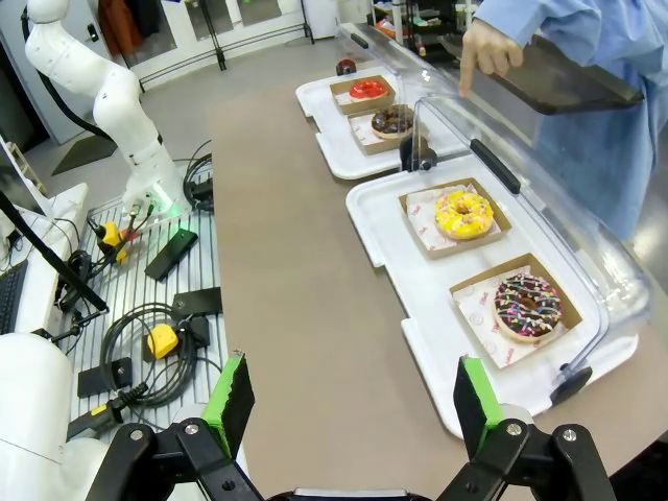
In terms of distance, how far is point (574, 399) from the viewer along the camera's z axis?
0.39 metres

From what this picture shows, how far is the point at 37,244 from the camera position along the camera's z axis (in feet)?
1.69

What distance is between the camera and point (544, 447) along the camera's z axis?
8.4 cm

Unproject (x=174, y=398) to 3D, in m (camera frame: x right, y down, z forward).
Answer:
(-0.301, 0.260, 0.633)

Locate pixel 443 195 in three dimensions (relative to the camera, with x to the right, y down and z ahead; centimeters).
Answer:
(18.4, -11.0, 62.2)

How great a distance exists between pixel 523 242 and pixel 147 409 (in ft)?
2.39

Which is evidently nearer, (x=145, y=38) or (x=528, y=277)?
(x=528, y=277)

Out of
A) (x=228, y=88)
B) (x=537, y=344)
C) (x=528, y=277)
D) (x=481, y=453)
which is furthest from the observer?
(x=228, y=88)

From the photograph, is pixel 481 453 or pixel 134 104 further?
pixel 134 104

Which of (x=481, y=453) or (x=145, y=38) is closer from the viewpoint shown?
(x=481, y=453)

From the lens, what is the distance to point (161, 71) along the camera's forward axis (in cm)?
362.6

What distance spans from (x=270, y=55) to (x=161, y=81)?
1.34 meters

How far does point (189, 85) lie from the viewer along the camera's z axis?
11.447 ft

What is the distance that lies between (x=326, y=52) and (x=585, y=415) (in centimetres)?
378.3

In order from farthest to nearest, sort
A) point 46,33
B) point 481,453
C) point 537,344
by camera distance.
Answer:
point 46,33 → point 537,344 → point 481,453

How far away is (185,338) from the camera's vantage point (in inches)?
27.18

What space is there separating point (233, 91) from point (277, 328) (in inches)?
124.59

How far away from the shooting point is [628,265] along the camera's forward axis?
0.31 meters

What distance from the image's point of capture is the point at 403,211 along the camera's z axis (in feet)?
2.03

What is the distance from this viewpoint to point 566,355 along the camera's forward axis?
41.3 centimetres

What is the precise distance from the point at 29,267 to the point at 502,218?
3.908ft

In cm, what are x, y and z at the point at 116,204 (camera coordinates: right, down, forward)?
(-70.7, -18.0, 107.1)

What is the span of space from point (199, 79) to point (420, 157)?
3.72 meters
